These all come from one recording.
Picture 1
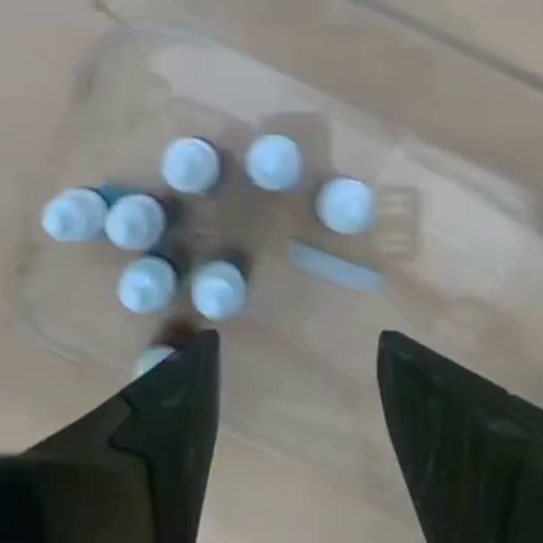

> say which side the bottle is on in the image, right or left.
Left.
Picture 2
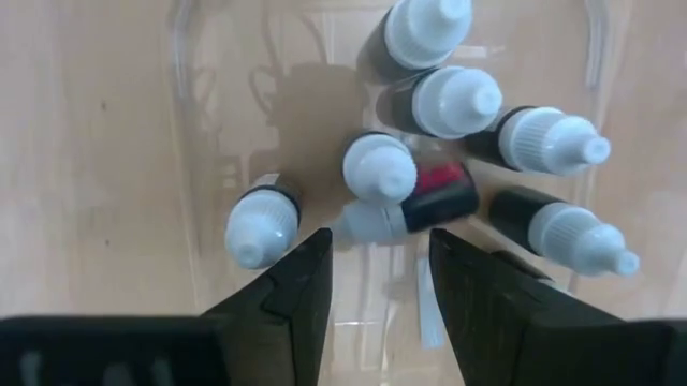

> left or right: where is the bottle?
Right.
